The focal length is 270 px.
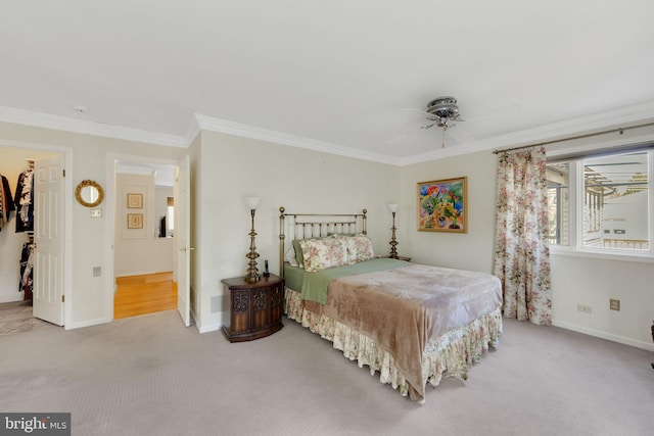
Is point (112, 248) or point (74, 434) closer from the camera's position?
point (74, 434)

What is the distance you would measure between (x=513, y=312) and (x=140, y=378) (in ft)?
14.3

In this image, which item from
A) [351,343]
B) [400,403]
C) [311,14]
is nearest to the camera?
[311,14]

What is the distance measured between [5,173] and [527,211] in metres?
7.69

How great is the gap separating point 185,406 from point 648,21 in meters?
3.99

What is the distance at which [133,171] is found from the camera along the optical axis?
6594mm

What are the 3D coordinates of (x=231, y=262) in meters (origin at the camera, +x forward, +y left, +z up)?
(3.49, 1.22, -0.57)

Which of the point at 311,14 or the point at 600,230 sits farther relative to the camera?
the point at 600,230

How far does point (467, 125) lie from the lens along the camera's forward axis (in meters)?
3.47

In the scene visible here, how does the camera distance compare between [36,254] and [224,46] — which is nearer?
[224,46]

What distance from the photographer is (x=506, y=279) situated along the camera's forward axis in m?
3.78

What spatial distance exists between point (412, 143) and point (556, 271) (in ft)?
8.48

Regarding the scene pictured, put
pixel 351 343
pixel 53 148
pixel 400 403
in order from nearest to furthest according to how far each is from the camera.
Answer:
pixel 400 403, pixel 351 343, pixel 53 148

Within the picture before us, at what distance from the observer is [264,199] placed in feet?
12.4

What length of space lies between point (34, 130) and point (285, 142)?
2886mm

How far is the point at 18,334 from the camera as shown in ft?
10.4

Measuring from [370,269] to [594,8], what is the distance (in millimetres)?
2830

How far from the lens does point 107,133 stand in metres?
3.52

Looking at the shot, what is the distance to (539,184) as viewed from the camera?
3545 mm

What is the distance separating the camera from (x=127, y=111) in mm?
3062

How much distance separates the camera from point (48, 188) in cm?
353

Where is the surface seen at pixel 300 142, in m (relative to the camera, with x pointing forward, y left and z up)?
(4.08, 0.39, 1.12)

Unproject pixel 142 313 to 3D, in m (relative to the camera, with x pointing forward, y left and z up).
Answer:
(3.92, 2.63, -1.37)
